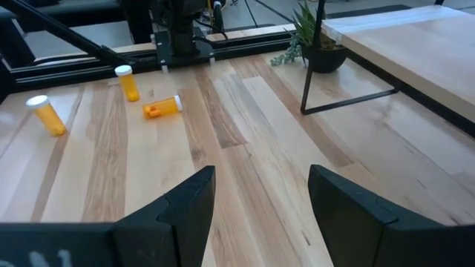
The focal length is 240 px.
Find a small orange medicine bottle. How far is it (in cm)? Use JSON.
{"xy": [122, 70], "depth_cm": 41.3}
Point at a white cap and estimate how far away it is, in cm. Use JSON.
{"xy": [37, 102], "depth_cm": 34.3}
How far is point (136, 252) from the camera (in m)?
0.04
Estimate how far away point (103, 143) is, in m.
0.36
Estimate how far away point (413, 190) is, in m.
0.29
